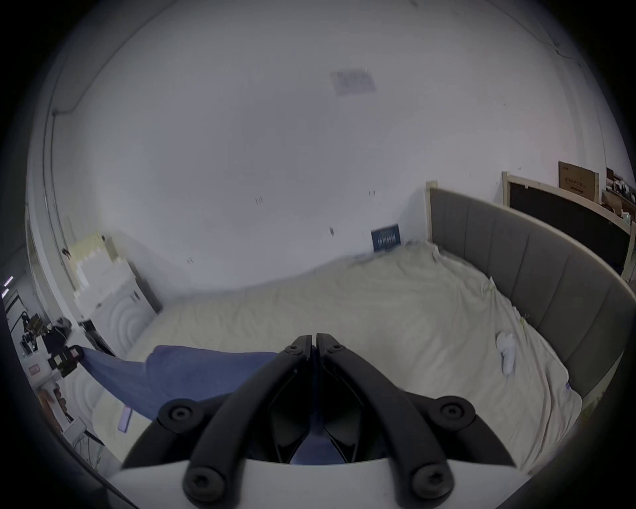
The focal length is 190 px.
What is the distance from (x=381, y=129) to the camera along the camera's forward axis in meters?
0.826

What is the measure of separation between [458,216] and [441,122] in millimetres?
643

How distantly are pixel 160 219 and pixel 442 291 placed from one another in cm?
163.2

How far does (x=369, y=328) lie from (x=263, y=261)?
76.0 centimetres

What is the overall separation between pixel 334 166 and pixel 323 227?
13.26 inches

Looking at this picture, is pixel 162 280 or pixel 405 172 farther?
pixel 162 280

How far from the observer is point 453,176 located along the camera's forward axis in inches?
36.44

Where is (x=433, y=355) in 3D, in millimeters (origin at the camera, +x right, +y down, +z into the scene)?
(325, 282, 418)

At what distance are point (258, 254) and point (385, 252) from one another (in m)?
0.750

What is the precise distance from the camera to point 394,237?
3.549ft

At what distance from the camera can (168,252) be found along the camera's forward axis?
107.5 centimetres

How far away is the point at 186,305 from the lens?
3.563 ft

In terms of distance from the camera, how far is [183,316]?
957 millimetres

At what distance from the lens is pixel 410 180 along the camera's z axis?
0.944 m

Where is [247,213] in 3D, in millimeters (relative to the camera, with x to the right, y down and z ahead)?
(-400, -234, 998)

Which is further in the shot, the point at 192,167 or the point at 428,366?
the point at 192,167

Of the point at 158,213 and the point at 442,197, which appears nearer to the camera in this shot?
the point at 442,197

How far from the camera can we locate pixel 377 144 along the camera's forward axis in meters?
0.864

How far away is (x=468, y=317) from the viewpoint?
1.510 feet

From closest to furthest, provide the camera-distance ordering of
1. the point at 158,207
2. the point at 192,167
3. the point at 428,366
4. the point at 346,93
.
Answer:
the point at 428,366 → the point at 346,93 → the point at 192,167 → the point at 158,207

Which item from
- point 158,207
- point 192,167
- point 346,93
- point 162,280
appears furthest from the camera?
point 162,280

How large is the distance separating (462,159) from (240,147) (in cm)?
134.0

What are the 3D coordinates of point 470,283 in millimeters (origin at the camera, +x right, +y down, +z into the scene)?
(576, 109, 555)
